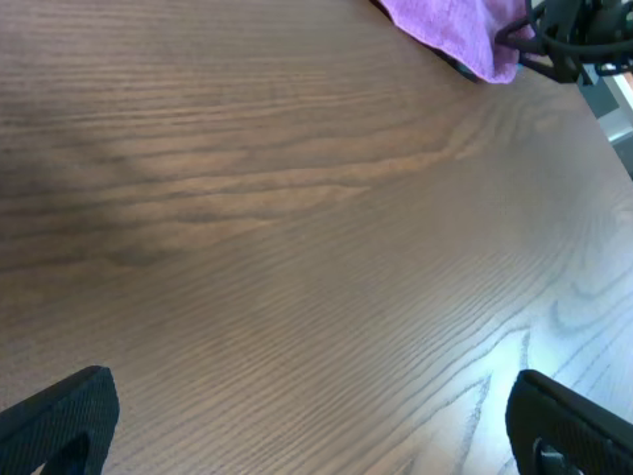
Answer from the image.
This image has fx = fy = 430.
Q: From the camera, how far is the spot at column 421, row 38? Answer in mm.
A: 485 millimeters
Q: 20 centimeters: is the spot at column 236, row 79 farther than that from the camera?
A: yes
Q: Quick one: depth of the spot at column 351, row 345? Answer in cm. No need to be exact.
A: 29 centimeters
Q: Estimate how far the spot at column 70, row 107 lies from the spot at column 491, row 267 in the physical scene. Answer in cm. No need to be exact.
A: 37 centimeters
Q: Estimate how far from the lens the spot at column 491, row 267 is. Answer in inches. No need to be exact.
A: 16 inches
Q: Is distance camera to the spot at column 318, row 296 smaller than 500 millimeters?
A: yes
